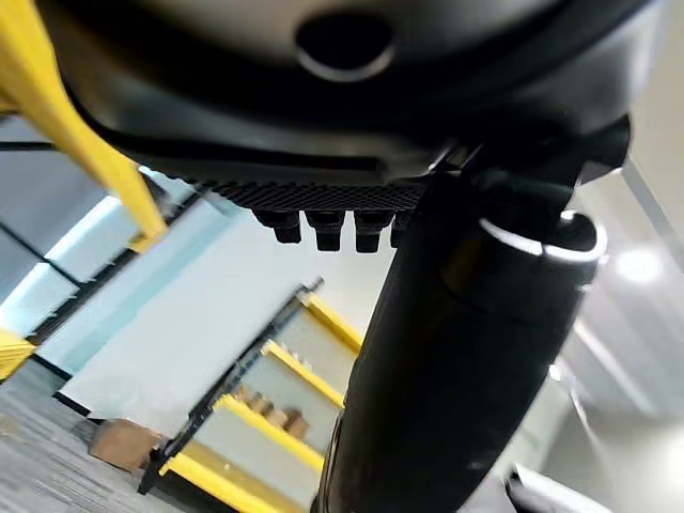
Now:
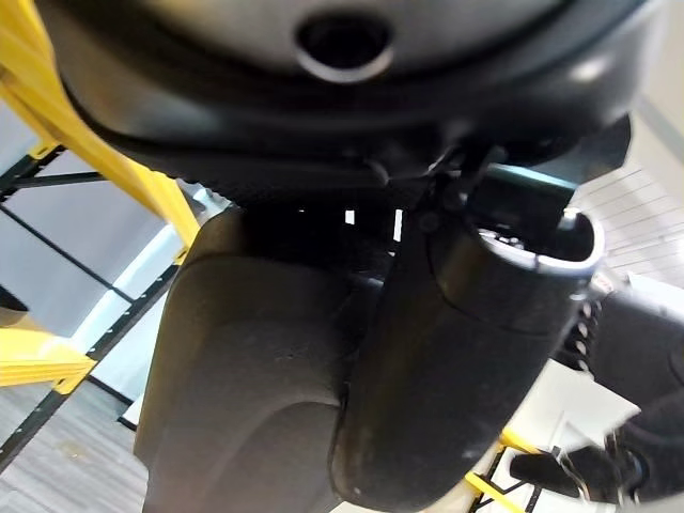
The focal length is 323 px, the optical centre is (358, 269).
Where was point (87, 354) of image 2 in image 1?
[26, 338]
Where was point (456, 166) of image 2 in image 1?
on the gripper
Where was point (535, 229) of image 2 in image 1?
on the gripper
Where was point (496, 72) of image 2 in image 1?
on the gripper
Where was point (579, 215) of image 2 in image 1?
on the gripper
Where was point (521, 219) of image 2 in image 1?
on the gripper
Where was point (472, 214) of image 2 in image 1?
on the gripper
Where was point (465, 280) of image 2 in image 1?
on the gripper
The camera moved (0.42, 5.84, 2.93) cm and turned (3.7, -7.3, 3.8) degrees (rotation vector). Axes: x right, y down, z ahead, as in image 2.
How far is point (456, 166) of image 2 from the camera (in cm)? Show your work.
Match in image 1: it moves with the camera, so can't triangulate
Depth: about 6.1 cm
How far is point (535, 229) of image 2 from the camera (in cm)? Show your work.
Match in image 1: it moves with the camera, so can't triangulate
Depth: about 6.4 cm
